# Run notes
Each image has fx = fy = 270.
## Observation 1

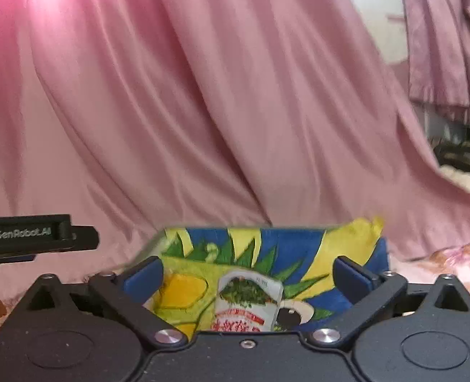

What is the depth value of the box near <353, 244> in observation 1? 34.6 centimeters
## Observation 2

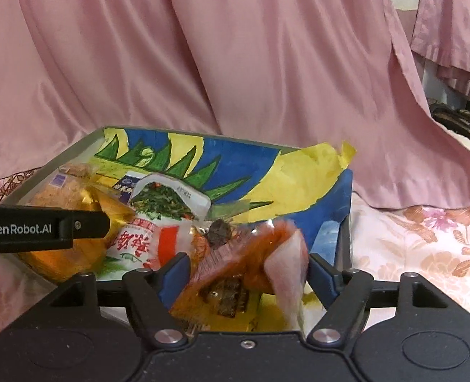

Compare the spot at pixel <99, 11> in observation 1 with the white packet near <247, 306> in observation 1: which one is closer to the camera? the white packet near <247, 306> in observation 1
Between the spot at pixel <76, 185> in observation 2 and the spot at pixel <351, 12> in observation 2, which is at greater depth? the spot at pixel <351, 12> in observation 2
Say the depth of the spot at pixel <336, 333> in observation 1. 5.6 centimeters
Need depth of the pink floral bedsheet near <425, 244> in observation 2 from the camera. 20.9 centimeters
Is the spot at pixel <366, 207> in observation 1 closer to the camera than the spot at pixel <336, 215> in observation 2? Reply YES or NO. NO
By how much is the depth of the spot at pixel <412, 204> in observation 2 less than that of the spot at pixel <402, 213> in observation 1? 12.1 centimeters
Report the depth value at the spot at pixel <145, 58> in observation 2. 37.6 centimeters
